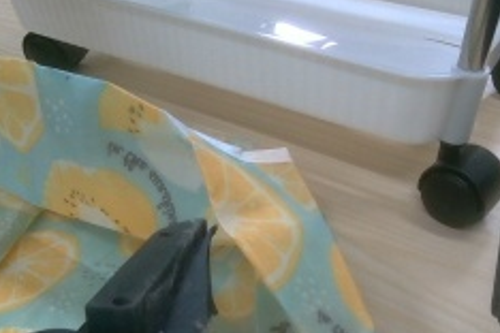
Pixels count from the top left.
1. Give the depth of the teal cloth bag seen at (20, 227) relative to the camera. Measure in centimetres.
21.4 centimetres.
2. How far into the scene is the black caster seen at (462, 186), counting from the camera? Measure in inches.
8.5 inches.
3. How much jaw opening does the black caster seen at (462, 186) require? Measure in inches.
1.4 inches.
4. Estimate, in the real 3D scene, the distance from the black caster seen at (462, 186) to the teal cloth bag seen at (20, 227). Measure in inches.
8.1 inches.
